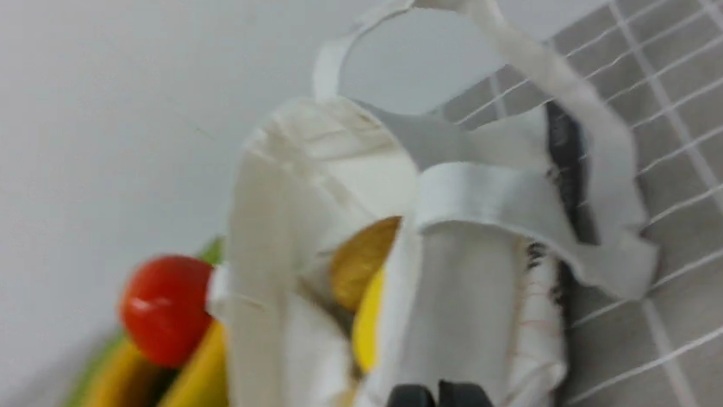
### Say the depth of the bag seen at column 463, row 321.
[A] 15 cm
[B] 29 cm
[B]

### How far does the camera sit from the kiwi seen at column 360, row 260?
[A] 70 cm
[B] 25 cm
[C] 42 cm
[D] 15 cm
[C]

### Judge whether the spot at pixel column 526, row 214 lies more than 20 cm away from the camera.
[A] Yes
[B] No
[A]

### Depth of the spot at pixel column 194, row 295 from the viewer?
[A] 54 cm
[B] 17 cm
[C] 10 cm
[D] 31 cm
[A]

### whats closer to the camera the spot at pixel column 308, row 236 or the spot at pixel column 636, row 269
[A] the spot at pixel column 308, row 236
[B] the spot at pixel column 636, row 269
[B]

### How much distance separates the camera from the spot at pixel column 235, row 264?
[A] 61 cm
[B] 42 cm
[B]

### What's the depth to the spot at pixel column 597, row 66?
[A] 49 cm
[B] 27 cm
[A]

### What's the as-the-crow-flies distance from the spot at pixel column 526, row 214 to the kiwi seen at column 360, row 260?
[A] 15 cm
[B] 7 cm
[A]

